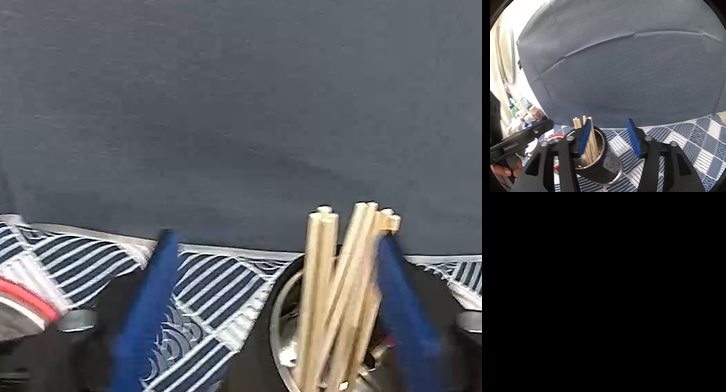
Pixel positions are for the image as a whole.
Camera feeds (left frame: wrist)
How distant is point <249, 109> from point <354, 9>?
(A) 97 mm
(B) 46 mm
(A) 97 mm
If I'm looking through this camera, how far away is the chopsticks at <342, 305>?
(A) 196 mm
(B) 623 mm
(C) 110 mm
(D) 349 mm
(A) 196 mm
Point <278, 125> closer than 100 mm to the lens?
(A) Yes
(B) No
(B) No
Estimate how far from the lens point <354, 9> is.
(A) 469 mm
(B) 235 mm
(B) 235 mm
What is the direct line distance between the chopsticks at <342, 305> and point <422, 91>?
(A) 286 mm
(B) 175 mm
(B) 175 mm
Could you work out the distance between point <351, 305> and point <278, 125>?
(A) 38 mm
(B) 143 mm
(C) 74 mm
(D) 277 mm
(B) 143 mm
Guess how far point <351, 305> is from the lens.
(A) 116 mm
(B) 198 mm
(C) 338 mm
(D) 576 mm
(B) 198 mm
